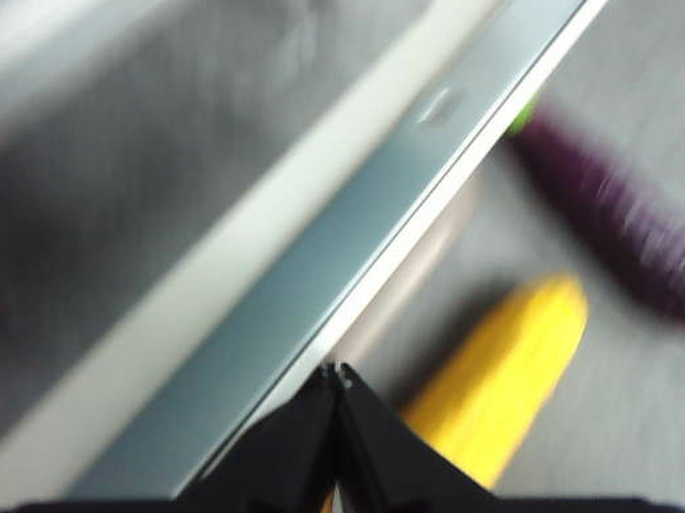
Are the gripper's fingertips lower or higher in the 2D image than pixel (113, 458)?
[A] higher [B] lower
[A]
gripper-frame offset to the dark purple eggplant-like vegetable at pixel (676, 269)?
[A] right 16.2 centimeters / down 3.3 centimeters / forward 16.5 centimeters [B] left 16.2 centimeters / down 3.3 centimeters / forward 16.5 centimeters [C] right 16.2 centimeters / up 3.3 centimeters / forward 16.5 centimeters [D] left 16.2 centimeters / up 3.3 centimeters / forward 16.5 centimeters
[A]
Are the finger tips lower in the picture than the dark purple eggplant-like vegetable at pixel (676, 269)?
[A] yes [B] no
[A]
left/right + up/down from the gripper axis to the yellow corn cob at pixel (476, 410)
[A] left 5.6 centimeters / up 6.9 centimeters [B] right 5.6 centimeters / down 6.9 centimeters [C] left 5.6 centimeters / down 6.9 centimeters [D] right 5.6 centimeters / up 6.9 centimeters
[B]
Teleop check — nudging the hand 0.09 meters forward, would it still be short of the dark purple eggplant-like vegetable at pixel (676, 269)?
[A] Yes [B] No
[A]
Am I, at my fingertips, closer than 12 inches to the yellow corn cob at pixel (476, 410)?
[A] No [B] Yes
[B]
